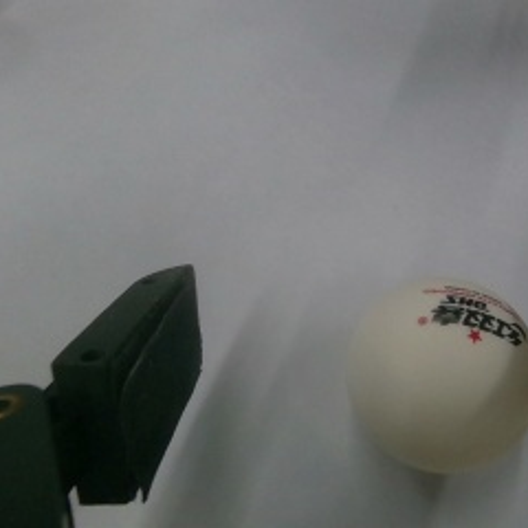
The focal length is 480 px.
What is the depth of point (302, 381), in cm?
12.2
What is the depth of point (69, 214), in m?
0.146
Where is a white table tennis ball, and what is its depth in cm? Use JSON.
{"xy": [445, 366], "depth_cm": 8.6}
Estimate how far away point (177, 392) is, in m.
0.084
